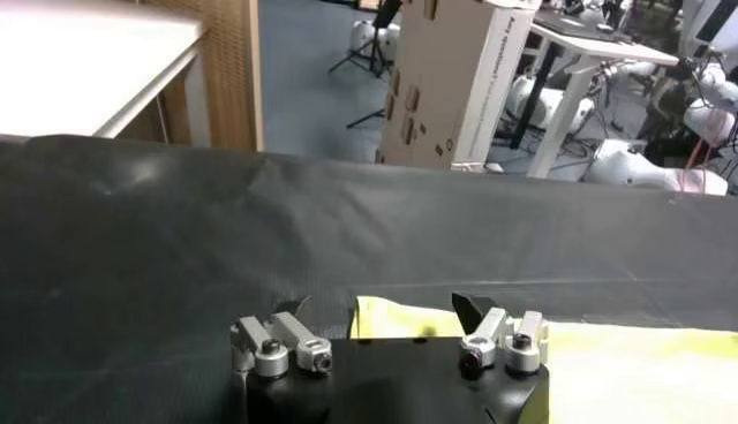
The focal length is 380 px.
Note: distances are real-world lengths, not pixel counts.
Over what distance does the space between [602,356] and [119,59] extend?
0.674m

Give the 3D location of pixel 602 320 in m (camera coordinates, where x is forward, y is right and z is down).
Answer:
(0.265, 0.165, 0.076)

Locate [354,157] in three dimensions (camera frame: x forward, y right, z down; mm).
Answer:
(2043, -79, -301)

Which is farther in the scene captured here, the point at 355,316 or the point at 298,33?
the point at 298,33

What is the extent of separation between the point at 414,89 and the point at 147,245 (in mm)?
1234

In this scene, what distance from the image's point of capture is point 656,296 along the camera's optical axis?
0.292 m

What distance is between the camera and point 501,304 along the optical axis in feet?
0.863

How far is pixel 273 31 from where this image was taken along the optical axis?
12.308ft

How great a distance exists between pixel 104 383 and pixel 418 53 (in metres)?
1.334

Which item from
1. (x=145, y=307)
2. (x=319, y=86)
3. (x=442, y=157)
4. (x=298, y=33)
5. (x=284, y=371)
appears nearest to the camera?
(x=284, y=371)

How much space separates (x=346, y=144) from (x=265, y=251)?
192.6 cm

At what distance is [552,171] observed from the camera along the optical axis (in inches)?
87.38

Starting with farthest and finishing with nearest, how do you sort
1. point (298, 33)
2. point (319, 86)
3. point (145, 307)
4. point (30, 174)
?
1. point (298, 33)
2. point (319, 86)
3. point (30, 174)
4. point (145, 307)

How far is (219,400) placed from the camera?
18.6cm

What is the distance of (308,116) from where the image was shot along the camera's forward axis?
2.362 m

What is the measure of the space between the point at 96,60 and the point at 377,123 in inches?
77.69

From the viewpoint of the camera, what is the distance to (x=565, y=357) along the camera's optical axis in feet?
0.765

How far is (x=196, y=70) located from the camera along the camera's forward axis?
32.40 inches

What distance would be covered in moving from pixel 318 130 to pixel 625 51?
153.9 centimetres

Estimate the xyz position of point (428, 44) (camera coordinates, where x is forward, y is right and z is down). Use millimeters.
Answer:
(1224, 192, -548)

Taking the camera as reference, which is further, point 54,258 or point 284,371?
point 54,258

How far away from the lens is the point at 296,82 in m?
2.788
